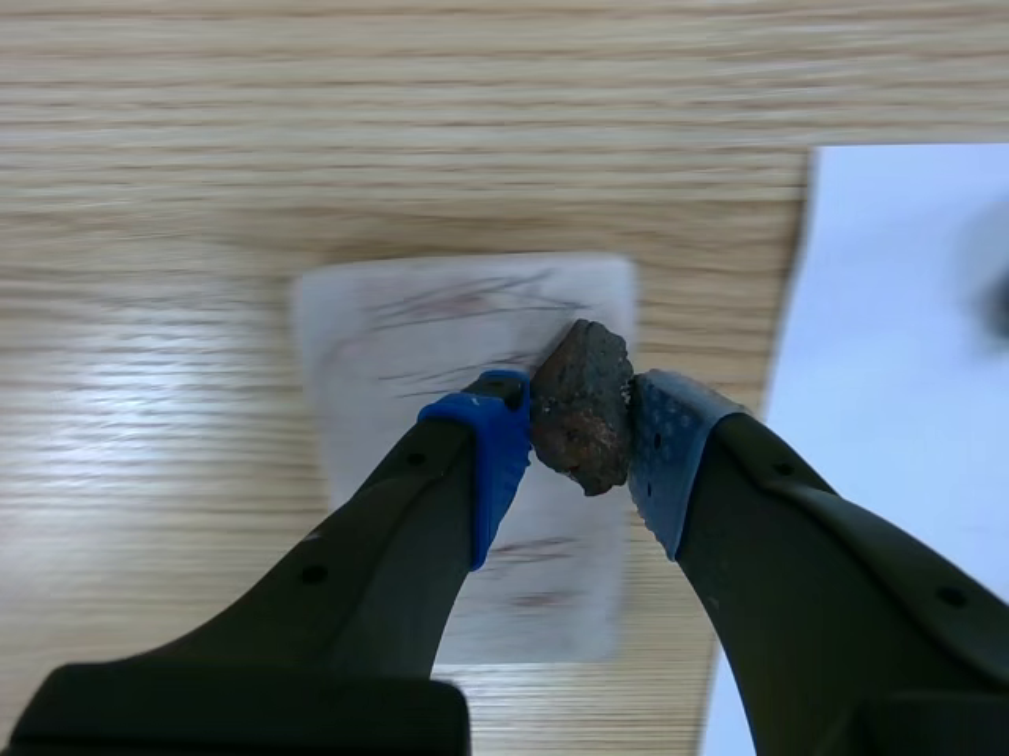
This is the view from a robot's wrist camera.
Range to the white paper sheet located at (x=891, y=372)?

0.127 m.

